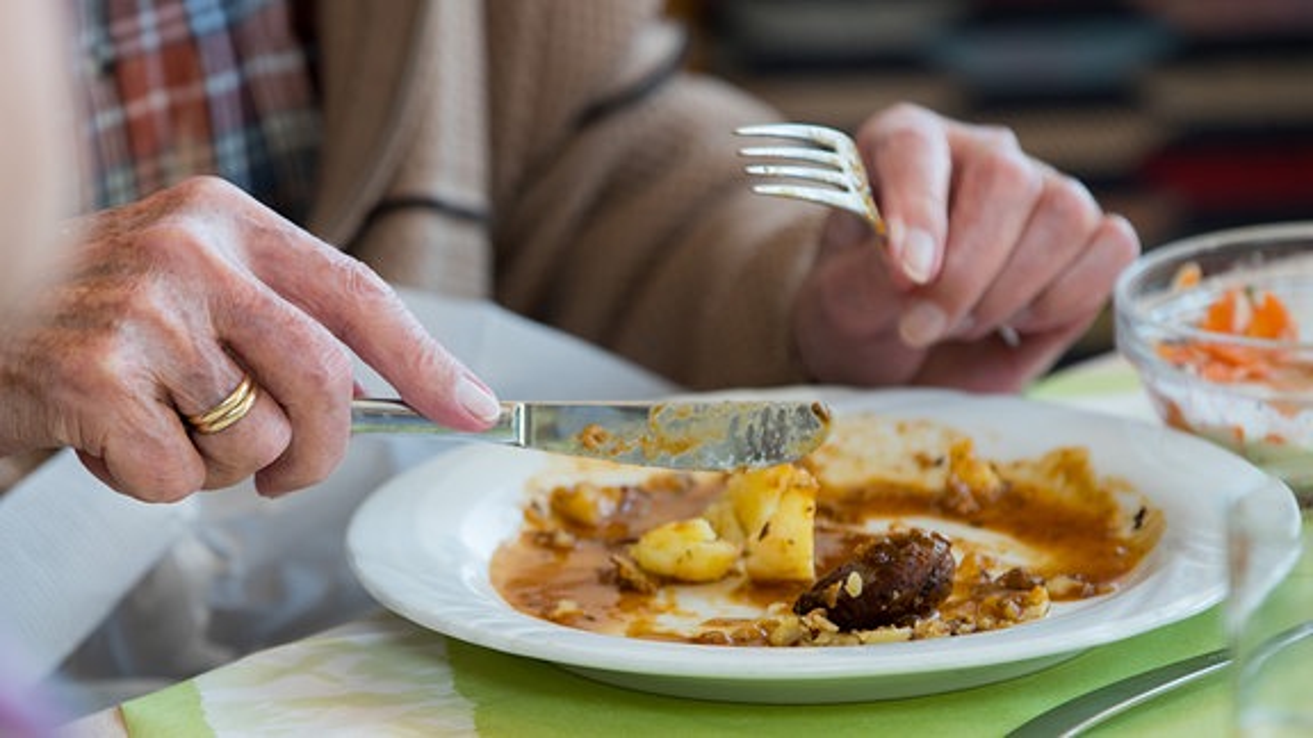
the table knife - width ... 17 mm
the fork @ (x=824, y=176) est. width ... 25 mm
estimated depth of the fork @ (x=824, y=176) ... 960 mm
